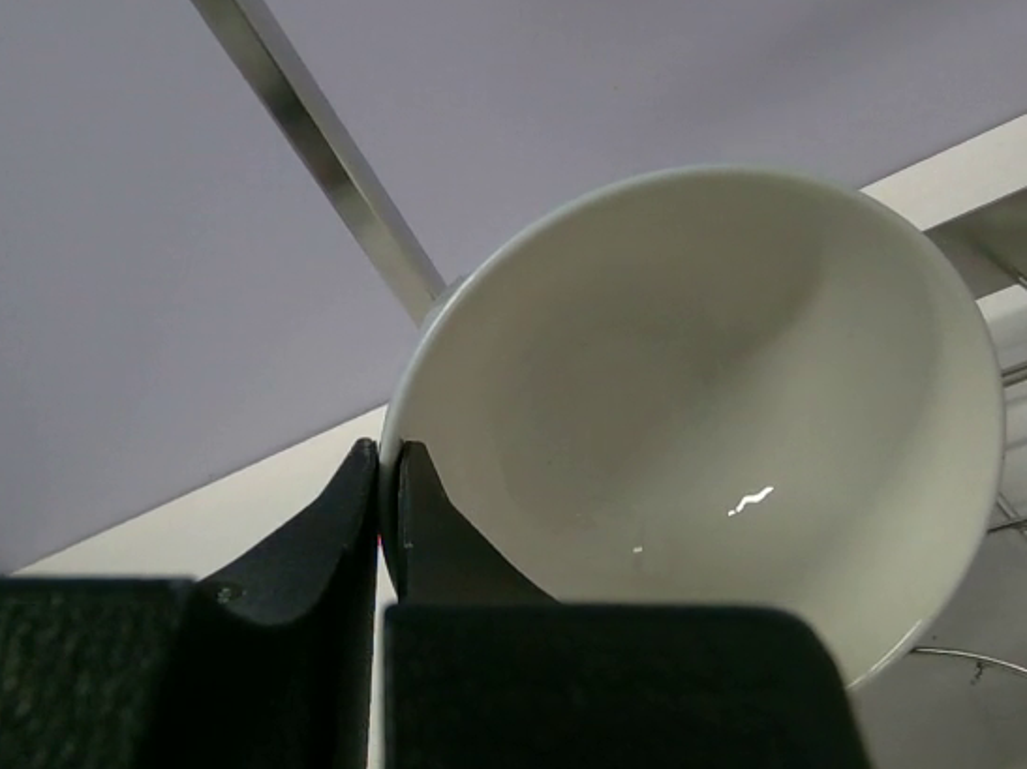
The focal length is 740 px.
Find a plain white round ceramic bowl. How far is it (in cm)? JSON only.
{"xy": [716, 387], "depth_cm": 16.6}
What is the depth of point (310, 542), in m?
0.09
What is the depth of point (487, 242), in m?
0.37
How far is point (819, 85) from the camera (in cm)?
31.6
